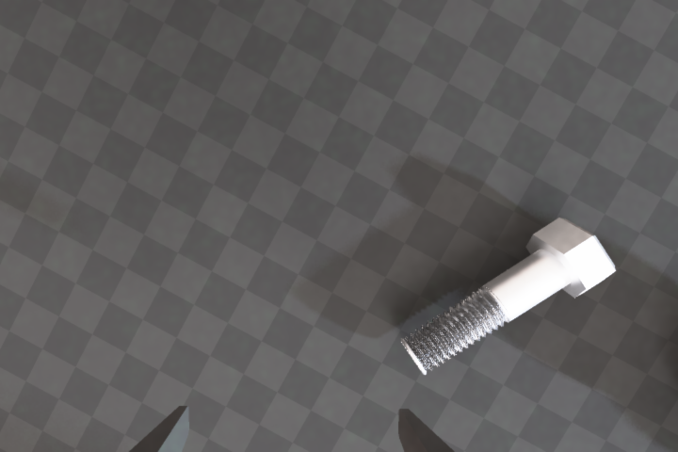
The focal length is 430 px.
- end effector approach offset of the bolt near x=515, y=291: 2.9 centimeters
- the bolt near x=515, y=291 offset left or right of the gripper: Right by 8.0 centimeters
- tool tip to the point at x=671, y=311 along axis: 4.8 centimeters
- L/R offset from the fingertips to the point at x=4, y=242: Left by 12.1 centimeters
